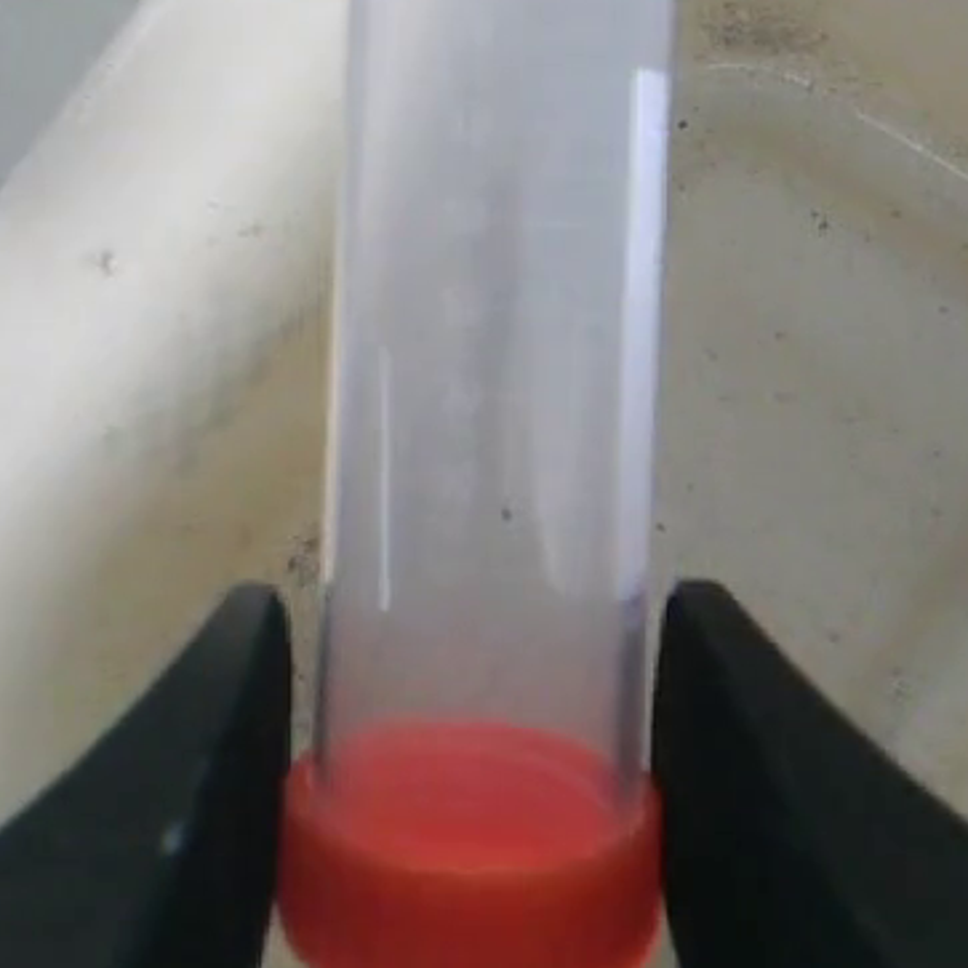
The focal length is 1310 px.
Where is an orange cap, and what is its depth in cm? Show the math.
Location: (476, 870)
Edge pixels: (281, 870), (660, 870)
Span in the image = 660 - 281 = 379 px
True span ~ 3.0 cm
Distance = focal length * true span / span in the image = 1310 * 3.0 / 379 = 10.4 cm
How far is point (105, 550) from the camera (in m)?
0.270
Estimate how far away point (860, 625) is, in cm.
28.6
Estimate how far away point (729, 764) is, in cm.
9.2
